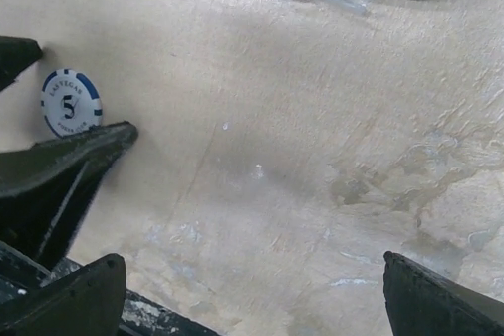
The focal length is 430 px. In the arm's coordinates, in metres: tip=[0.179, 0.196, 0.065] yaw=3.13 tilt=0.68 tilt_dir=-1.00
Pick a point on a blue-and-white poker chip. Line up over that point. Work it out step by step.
Blue-and-white poker chip: at (72, 107)
Where the gripper would land: (304, 218)
Error right in the picture ≈ -0.130 m
Error up in the picture ≈ 0.048 m
Picture right, in the arm's axes = (cos(yaw), sin(yaw)) = (cos(3.13), sin(3.13)) = (-1.000, 0.012)
Picture up, in the arm's axes = (-sin(yaw), cos(yaw)) = (-0.012, -1.000)
Move = error right × picture right + error up × picture up = -0.130 × (-1.000, 0.012) + 0.048 × (-0.012, -1.000) = (0.129, -0.050) m
New position = tip + move = (0.179, 0.196) + (0.129, -0.050) = (0.308, 0.146) m
Distance to move = √(0.129² + (-0.050)²) = 0.138 m
Lined up before moving (within 0.02 m)? 0.138 ≥ 0.02, so no
